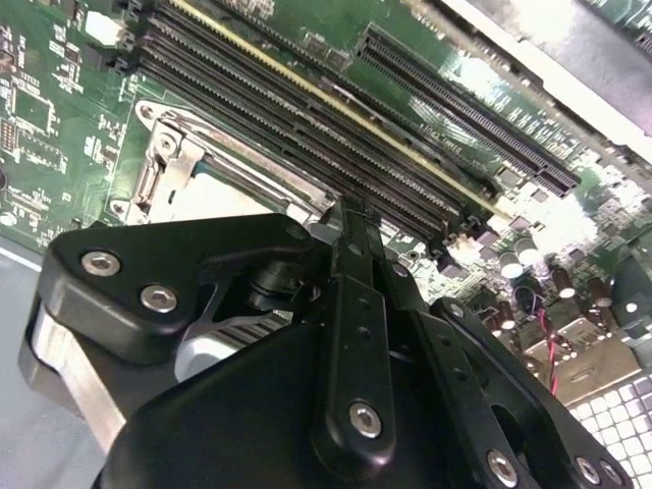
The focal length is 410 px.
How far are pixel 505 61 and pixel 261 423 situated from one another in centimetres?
7.1

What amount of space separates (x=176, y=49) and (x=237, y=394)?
0.125 metres

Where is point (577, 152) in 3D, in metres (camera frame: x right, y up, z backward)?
(0.090, 0.032, -0.142)

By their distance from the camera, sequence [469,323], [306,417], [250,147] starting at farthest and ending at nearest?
[250,147]
[469,323]
[306,417]

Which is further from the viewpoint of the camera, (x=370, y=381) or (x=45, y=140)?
(x=45, y=140)

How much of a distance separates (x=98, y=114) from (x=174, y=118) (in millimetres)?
35

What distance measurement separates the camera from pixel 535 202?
156mm

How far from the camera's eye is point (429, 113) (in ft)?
0.466

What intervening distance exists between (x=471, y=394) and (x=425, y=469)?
18 millimetres

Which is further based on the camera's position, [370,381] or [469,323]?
[469,323]

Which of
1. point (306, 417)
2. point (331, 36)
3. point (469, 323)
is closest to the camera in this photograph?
point (306, 417)

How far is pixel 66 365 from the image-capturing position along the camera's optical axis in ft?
0.230

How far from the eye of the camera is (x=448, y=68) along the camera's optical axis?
5.21 inches

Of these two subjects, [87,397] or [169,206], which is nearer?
[87,397]

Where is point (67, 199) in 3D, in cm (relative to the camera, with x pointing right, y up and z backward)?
(-12.5, 2.1, -19.5)

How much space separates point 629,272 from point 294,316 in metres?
0.145

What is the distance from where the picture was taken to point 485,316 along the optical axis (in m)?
0.183

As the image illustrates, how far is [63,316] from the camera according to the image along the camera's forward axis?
0.221 feet

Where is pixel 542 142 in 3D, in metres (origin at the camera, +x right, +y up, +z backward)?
(0.077, 0.035, -0.141)

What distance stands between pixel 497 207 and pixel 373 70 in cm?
6.4

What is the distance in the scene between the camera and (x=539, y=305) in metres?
0.166

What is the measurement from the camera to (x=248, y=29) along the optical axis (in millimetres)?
134

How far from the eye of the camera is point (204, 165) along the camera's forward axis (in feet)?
0.537
